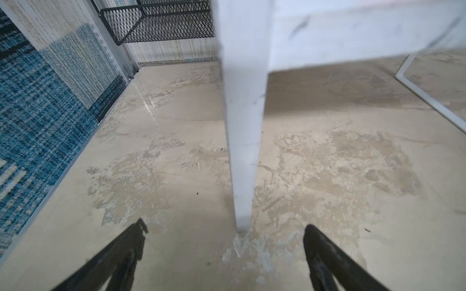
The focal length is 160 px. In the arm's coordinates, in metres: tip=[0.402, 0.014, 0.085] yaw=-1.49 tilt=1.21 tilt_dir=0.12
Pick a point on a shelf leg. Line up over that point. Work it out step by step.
Shelf leg: pixel (242, 126)
Where the gripper would land: (230, 258)
Offset right in the image ≈ 0.014 m
Offset up in the image ≈ 0.015 m
Image right, in the arm's axes = (cos(yaw), sin(yaw)) = (cos(-1.49), sin(-1.49)) = (0.081, -0.997)
Image up, in the arm's axes = (-sin(yaw), cos(yaw)) = (0.997, 0.081)
Move = offset right * image right + offset up * image up = 0.014 * (0.081, -0.997) + 0.015 * (0.997, 0.081) = (0.016, -0.013) m
New position = tip + move = (0.402, 0.014) + (0.016, -0.013) = (0.418, 0.001) m
Length of the move = sqrt(0.016^2 + (-0.013)^2) = 0.021 m
Lined up to begin with (within 0.02 m)? 0.021 >= 0.02, so no
